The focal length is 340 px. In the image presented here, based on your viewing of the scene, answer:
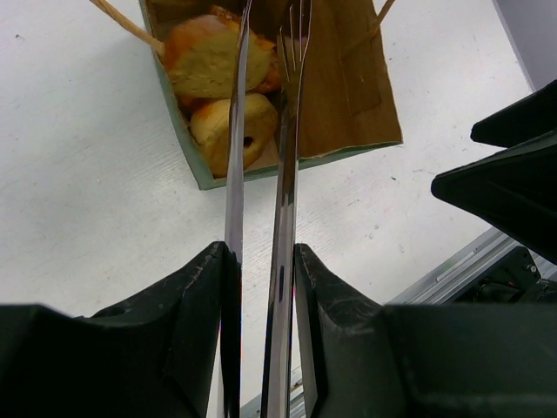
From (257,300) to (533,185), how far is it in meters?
0.355

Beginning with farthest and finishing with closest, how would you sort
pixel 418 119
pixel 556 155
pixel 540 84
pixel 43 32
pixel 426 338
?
pixel 540 84 → pixel 418 119 → pixel 43 32 → pixel 556 155 → pixel 426 338

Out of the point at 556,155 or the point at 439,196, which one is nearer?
the point at 556,155

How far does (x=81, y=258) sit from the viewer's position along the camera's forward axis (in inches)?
16.10

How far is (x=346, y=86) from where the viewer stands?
0.232 meters

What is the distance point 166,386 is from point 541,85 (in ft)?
2.233

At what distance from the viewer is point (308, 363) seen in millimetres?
95

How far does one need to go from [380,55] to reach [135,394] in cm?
19.5

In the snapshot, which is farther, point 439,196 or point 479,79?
point 479,79

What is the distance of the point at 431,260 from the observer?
51.1 centimetres

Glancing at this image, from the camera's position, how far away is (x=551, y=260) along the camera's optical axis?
0.166 metres

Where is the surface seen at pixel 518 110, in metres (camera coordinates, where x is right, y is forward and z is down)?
(0.156, 0.214, -0.065)

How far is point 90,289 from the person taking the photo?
414 mm

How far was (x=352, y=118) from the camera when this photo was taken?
0.765ft

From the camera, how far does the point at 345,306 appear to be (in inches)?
3.11

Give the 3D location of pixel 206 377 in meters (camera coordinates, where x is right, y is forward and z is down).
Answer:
(-0.022, 0.112, 0.055)

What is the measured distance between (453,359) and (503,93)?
2.054 ft

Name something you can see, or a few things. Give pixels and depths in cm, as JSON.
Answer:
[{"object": "paper bag", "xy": [348, 87], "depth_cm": 23.1}]
